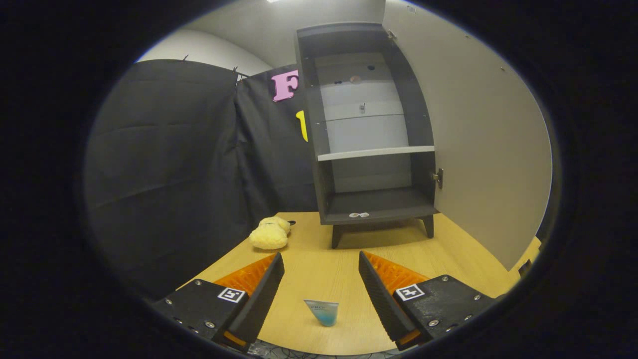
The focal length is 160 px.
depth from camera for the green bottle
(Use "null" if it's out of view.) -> null
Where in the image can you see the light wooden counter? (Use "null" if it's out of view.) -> (324,259)
